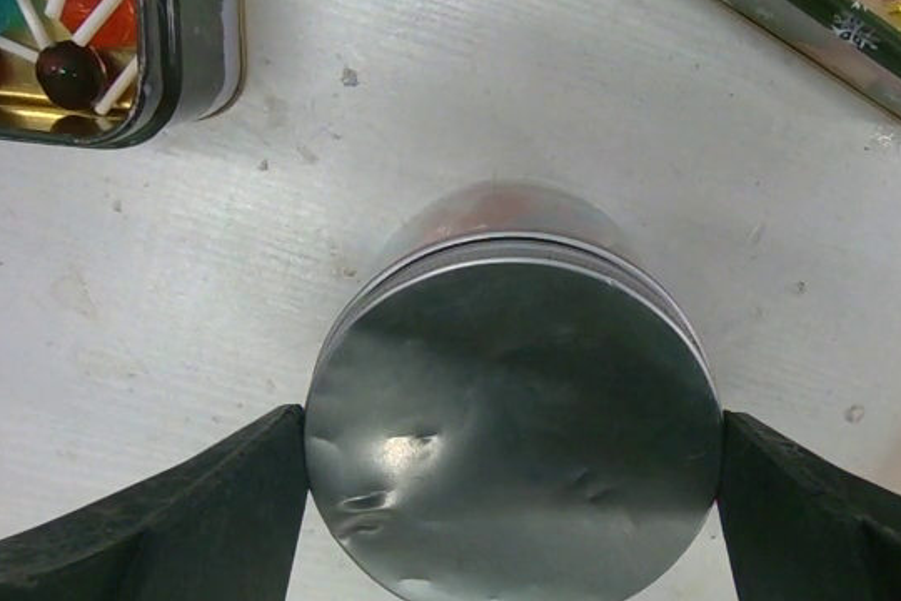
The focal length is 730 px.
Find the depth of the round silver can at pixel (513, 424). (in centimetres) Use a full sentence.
The estimated depth of the round silver can at pixel (513, 424) from the camera is 13.5 cm.
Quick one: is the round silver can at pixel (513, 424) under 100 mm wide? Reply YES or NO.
YES
